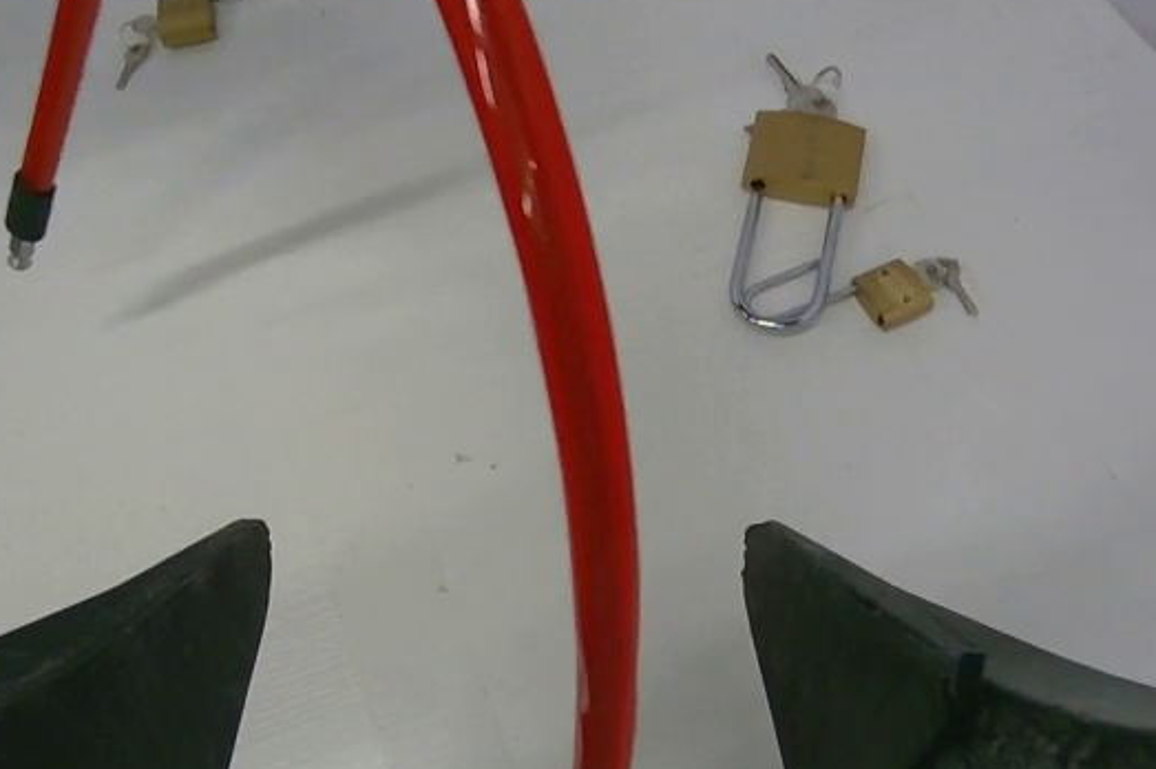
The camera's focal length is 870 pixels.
the brass padlock near (891, 292) grip opening (mm)	30
farther of the keyed padlock near (184, 18) and the brass padlock near (891, 292)	keyed padlock
